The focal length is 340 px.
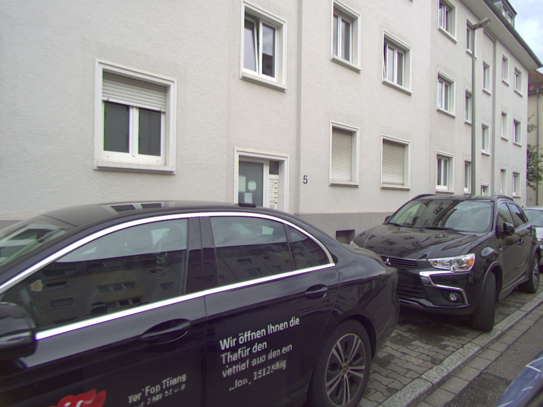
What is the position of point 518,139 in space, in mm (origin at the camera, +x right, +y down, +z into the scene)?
(15564, -3924, 21535)

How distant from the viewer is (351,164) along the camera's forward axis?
9474 mm

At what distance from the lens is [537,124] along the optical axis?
23.8 meters

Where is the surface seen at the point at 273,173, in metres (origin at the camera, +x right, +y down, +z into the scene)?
(0.05, -0.69, 8.08)

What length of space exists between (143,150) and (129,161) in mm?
294

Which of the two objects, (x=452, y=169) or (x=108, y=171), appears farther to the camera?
(x=452, y=169)

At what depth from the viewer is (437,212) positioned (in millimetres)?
6122

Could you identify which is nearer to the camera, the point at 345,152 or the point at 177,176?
the point at 177,176

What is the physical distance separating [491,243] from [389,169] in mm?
6910

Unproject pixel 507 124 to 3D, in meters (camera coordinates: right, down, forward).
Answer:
(13.47, -4.33, 19.48)

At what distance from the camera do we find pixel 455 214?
6709 millimetres

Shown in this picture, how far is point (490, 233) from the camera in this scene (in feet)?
14.0

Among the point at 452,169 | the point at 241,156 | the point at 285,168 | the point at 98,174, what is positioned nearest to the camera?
the point at 98,174

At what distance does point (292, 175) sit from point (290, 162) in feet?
0.99

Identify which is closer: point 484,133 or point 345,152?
point 345,152

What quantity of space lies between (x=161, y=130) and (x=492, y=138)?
18.2 metres

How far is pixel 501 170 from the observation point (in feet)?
60.5

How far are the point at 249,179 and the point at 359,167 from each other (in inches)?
143

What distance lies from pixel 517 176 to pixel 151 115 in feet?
77.2

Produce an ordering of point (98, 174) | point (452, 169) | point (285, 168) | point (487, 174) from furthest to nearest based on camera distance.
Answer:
point (487, 174), point (452, 169), point (285, 168), point (98, 174)

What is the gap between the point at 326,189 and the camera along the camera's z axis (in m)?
8.56

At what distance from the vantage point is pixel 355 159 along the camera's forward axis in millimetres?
9490

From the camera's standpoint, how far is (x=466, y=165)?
1573 centimetres
